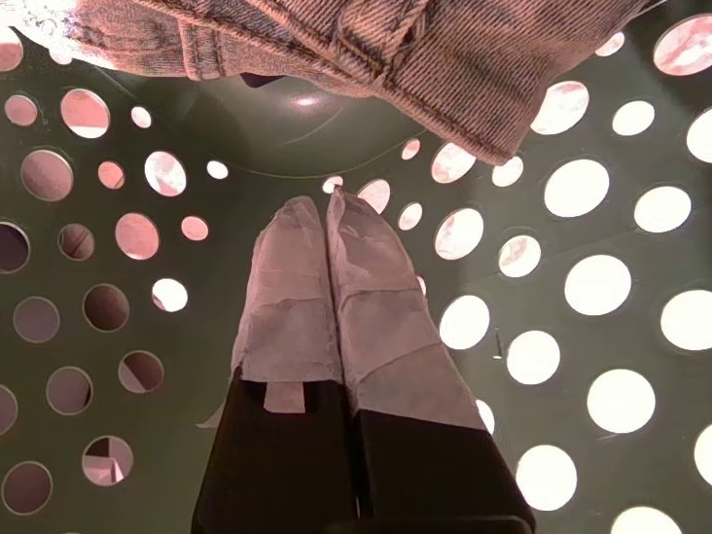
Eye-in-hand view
From the camera's viewpoint, is point column 96, row 313 closer in than point column 632, row 219?
No.

What's the camera depth reading for point column 650, row 37?
18.4 centimeters.

Camera-to-point column 105, row 349 range?
20.0 centimeters.

